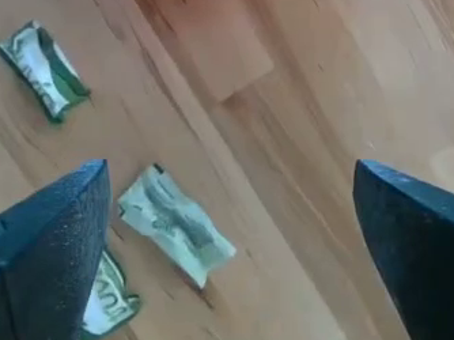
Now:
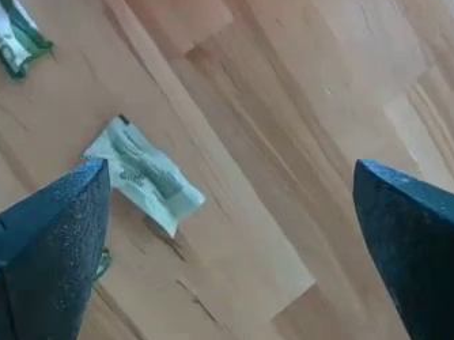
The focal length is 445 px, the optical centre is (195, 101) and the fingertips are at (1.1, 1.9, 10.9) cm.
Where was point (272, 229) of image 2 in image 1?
[304, 283]
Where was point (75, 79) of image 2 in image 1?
[112, 125]
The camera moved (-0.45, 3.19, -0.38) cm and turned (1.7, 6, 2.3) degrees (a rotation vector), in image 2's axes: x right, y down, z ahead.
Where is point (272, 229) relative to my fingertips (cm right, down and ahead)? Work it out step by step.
Same point in image 1: (304, 283)
Lens distortion: small
Without the rotation = (304, 283) rotated by (-1.7, -6, -2.3) degrees = (264, 291)
Disparity in y = 291 - 229 = 62 px
Pixels from centre = 291 - 101 = 190 px
Depth = (focal length · move down - pixels from centre · move ahead) / disparity = (445 · 3.19 - 190 · (-0.38)) / 62 = (1419.55 - (-72.2)) / 62 = 1491.75 / 62 = 24.1 cm
Right of the camera = (x - centre x) · depth / focal length = (272 - 195) · 24.1 / 445 = 4.2 cm
Down from the camera = (y - centre y) · depth / focal length = (229 - 101) · 24.1 / 445 = 6.9 cm
From the fingertips = (right, down, depth) - fingertips = (4.2, 6.9, 24.1) - (1.1, 1.9, 10.9) = (3.1, 5.0, 13.2) cm
Between the fingers? no
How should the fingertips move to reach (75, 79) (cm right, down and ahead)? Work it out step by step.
Same point in image 1: (112, 125)
Lens distortion: small
Without the rotation = (112, 125) rotated by (-1.7, -6, -2.3) degrees = (64, 143)
Disparity in y = 143 - 79 = 64 px
Pixels from centre = 143 - 101 = 42 px
Depth = (focal length · move down - pixels from centre · move ahead) / disparity = (445 · 3.19 - 42 · (-0.38)) / 64 = (1419.55 - (-15.96)) / 64 = 1435.51 / 64 = 22.4 cm
Right of the camera = (x - centre x) · depth / focal length = (75 - 195) · 22.4 / 445 = -6.0 cm
Down from the camera = (y - centre y) · depth / focal length = (79 - 101) · 22.4 / 445 = -1.1 cm
From the fingertips = (right, down, depth) - fingertips = (-6.0, -1.1, 22.4) - (1.1, 1.9, 10.9) = (-7.1, -3.0, 11.5) cm
Between the fingers? no
